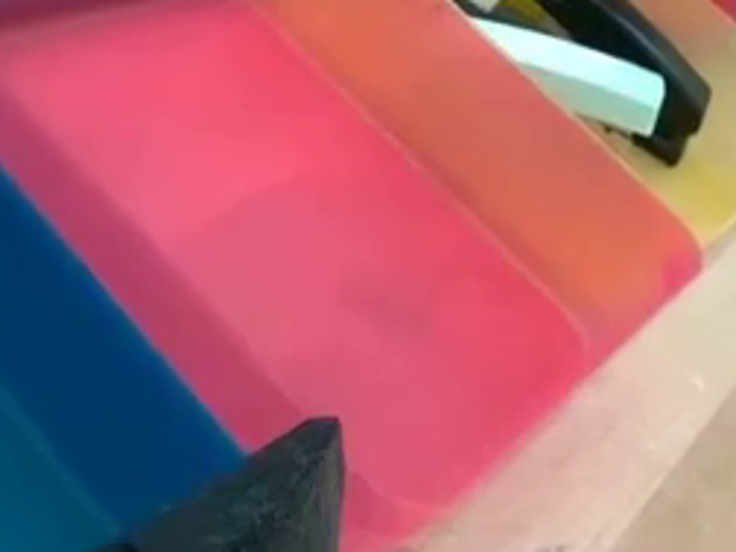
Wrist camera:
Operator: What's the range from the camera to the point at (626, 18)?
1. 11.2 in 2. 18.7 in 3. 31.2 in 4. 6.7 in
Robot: 2.
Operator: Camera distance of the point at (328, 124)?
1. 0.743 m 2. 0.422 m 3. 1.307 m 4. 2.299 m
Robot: 2.
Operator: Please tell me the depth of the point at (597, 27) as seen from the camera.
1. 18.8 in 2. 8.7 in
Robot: 1.
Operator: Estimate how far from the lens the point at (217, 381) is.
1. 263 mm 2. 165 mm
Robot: 1.
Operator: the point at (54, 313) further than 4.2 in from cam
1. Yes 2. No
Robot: 1.
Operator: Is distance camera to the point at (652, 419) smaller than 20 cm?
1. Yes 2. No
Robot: 2.
